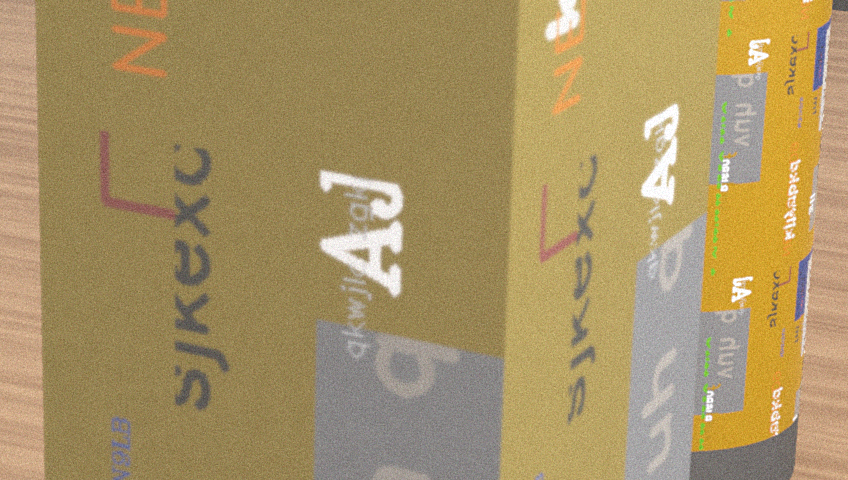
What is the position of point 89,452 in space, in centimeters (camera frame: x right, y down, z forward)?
(-4.7, 3.0, 37.6)

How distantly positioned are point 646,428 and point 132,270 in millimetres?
82

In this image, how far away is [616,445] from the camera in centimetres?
38.2

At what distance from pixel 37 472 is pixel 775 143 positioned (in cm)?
18.5

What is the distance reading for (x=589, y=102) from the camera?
0.351 m

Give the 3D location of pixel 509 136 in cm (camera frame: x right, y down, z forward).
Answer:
(1.1, -1.3, 33.1)

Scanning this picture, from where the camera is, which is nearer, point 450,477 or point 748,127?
point 450,477

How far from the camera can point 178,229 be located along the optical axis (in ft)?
1.175

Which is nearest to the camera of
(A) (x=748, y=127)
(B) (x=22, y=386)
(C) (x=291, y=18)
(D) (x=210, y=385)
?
(C) (x=291, y=18)

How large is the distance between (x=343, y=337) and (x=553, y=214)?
32 mm

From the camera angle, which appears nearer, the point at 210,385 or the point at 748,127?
the point at 210,385

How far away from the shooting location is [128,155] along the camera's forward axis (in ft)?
1.176

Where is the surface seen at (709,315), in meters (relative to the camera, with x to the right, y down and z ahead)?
(0.063, 0.017, 0.588)

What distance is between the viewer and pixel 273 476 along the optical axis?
0.362m

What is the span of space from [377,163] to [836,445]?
0.325 m

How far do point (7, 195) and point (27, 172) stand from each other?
2.4 centimetres

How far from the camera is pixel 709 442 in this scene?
598 mm

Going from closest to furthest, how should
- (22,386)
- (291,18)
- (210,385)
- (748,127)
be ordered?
(291,18), (210,385), (748,127), (22,386)

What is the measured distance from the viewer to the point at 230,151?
1.151 ft

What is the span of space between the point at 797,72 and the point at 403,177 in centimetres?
25.5

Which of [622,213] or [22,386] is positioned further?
[22,386]

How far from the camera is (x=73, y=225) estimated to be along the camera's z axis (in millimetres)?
366

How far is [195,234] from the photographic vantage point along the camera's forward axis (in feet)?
1.171
